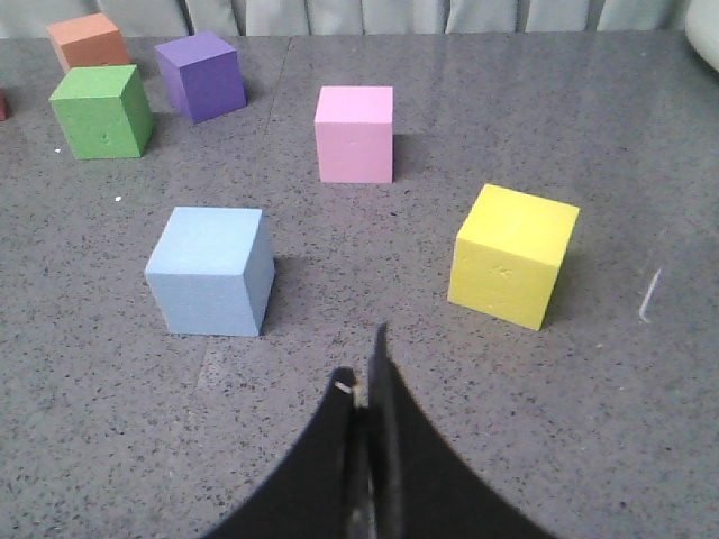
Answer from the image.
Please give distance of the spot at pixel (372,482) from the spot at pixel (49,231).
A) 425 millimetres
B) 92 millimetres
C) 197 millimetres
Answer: A
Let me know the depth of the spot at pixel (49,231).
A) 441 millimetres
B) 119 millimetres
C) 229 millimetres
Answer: A
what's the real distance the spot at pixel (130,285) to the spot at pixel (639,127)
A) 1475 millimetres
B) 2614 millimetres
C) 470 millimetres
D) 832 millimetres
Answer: C
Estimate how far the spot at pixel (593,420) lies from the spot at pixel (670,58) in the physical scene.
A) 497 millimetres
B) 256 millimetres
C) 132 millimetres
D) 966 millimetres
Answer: A
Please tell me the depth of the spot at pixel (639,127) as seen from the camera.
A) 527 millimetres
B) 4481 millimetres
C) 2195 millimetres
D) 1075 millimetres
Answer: A
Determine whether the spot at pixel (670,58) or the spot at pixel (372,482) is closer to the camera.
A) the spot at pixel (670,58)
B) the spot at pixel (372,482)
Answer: B
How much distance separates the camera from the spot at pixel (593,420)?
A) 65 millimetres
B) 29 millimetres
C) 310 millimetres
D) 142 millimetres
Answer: C
